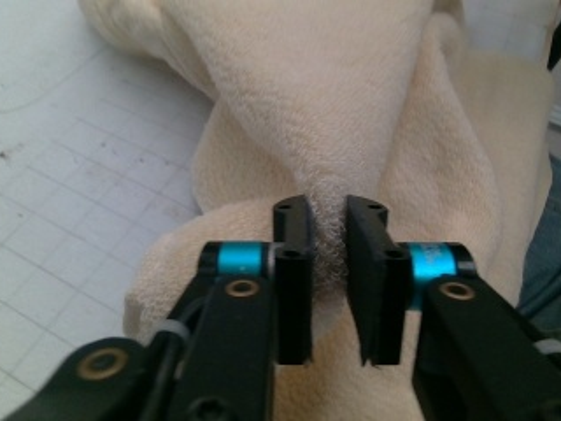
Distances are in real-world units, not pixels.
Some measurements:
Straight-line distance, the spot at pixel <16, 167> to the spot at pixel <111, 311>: 10.2 centimeters.
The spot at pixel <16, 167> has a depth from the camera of 20.5 centimeters.
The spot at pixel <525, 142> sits 22.5 centimeters from the camera.
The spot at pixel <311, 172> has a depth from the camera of 14.2 centimeters.
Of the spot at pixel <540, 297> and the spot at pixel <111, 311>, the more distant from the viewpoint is the spot at pixel <540, 297>.
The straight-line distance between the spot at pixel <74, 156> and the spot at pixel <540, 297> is 32.3 centimeters.
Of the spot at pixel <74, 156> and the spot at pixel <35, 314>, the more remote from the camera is the spot at pixel <74, 156>.
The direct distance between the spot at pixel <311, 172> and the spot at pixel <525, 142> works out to 16.2 centimeters.
